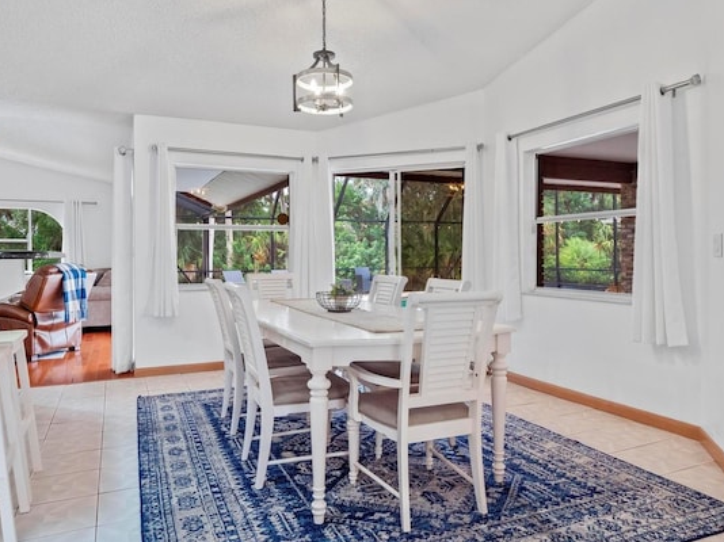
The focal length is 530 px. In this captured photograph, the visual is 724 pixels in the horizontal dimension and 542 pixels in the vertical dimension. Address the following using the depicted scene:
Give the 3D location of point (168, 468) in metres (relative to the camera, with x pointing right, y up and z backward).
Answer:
(-0.96, -0.98, -2.63)

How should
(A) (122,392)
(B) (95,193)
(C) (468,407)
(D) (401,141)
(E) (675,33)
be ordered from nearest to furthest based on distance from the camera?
(C) (468,407) → (E) (675,33) → (A) (122,392) → (D) (401,141) → (B) (95,193)

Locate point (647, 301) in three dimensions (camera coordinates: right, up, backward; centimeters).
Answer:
(164, -17, -308)

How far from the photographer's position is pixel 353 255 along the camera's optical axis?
537 cm

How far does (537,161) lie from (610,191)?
775 mm

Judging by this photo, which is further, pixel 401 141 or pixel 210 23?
pixel 401 141

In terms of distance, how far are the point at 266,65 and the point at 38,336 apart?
3.74m

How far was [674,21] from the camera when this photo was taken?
3042mm

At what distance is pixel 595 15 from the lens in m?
3.54

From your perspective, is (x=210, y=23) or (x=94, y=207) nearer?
(x=210, y=23)

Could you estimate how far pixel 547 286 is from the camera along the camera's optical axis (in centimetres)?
427

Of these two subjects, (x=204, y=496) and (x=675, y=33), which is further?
(x=675, y=33)

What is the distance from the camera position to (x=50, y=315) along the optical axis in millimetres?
5522

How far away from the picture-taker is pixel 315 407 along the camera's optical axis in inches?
82.6

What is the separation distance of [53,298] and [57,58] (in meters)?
2.80

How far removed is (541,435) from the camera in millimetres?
3104

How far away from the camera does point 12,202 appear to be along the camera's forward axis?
8701 millimetres

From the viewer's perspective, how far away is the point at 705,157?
289cm

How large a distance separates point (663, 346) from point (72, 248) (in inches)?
345

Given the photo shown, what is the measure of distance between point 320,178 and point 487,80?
1.78 metres

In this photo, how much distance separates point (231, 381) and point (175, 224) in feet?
6.28

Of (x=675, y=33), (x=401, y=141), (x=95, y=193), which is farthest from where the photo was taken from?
(x=95, y=193)

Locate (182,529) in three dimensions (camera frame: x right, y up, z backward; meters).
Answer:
(-0.69, -0.99, -2.03)
